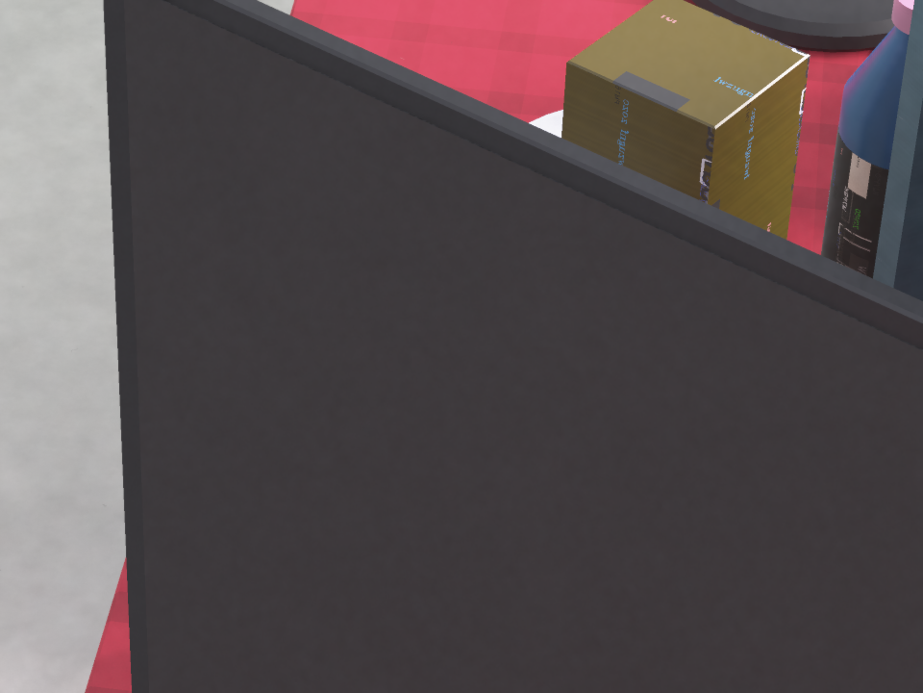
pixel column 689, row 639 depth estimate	0.93 meters.
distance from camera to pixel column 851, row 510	0.86 meters.
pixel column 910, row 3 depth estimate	1.37 meters.
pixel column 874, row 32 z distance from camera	1.66 meters.
